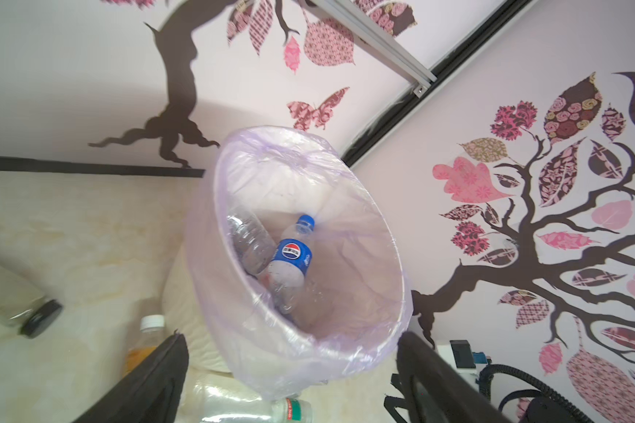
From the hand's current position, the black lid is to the left.
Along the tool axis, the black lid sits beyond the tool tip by 15.0 cm.
